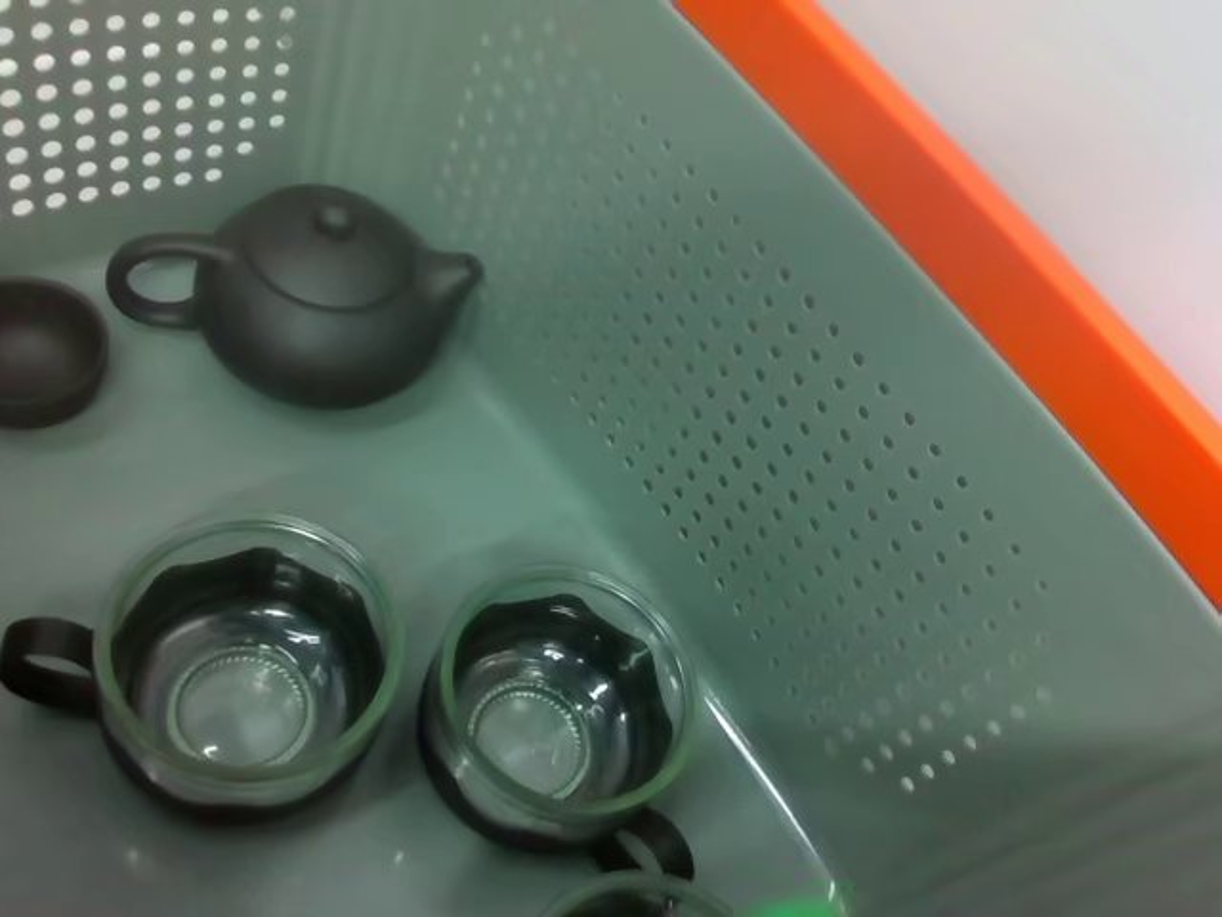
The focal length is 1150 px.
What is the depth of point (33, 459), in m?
0.358
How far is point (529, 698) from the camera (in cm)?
36.3
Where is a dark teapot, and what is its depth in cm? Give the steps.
Location: (316, 318)
Edges: (236, 377), (339, 189)
Apparent size = √((339 - 236)² + (377 - 189)²) = 214 px
Actual size ≈ 7.1 cm
Distance from the camera = focal length · actual size / apparent size = 1150 · 7.1 / 214 = 38.2 cm
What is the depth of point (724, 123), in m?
0.309
